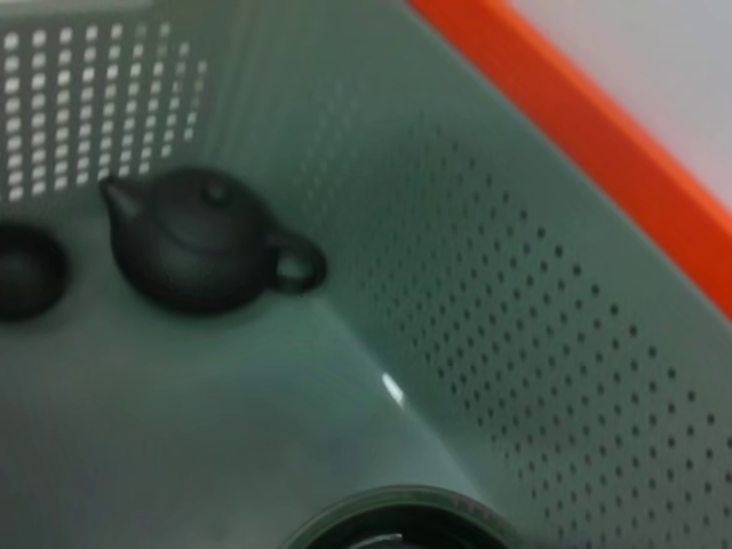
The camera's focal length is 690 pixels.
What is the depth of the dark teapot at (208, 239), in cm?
34.1
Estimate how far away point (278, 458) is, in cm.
32.4
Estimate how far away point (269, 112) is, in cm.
35.5
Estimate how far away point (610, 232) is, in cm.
25.7
